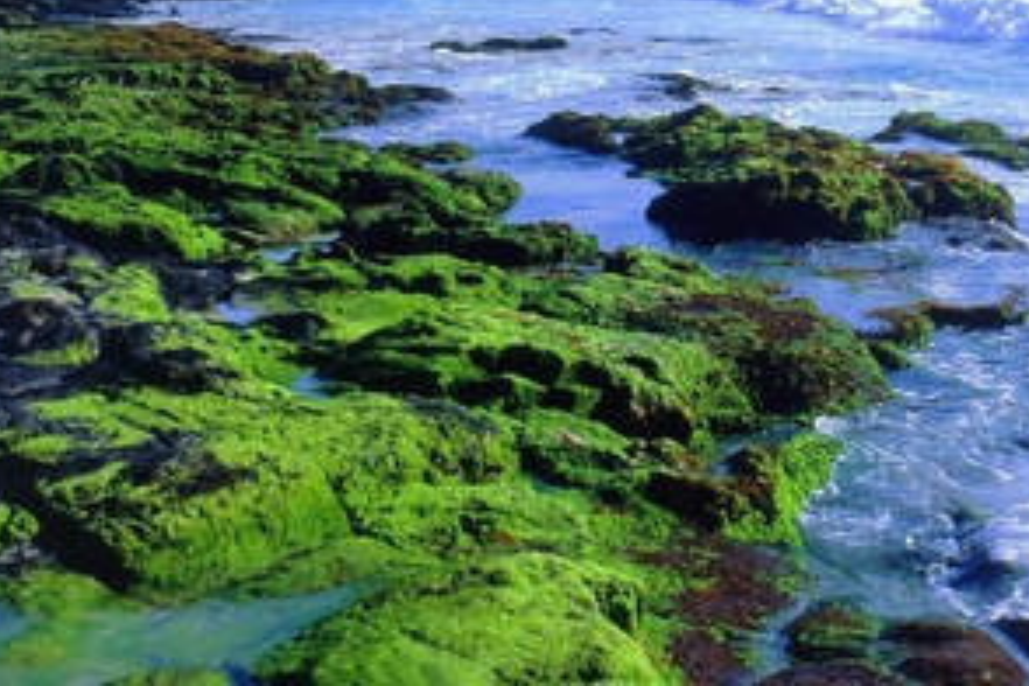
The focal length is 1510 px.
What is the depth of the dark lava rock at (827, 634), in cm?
611.7
